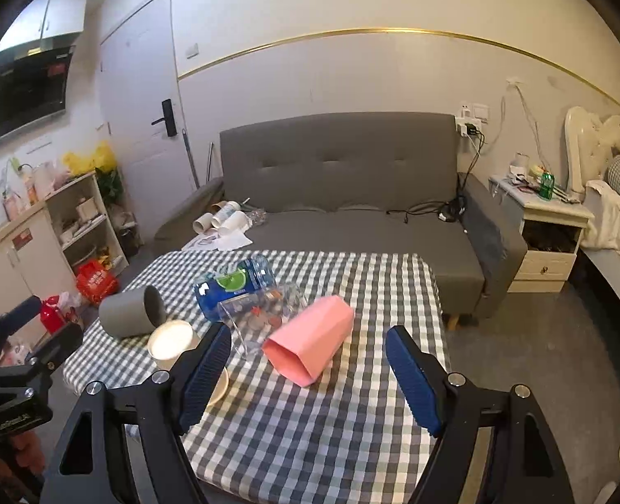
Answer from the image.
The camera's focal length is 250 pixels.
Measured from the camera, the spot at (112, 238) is 152cm away.
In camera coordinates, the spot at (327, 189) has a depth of 114cm.
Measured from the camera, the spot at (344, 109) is 105cm away.
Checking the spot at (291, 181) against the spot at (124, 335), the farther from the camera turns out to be the spot at (291, 181).
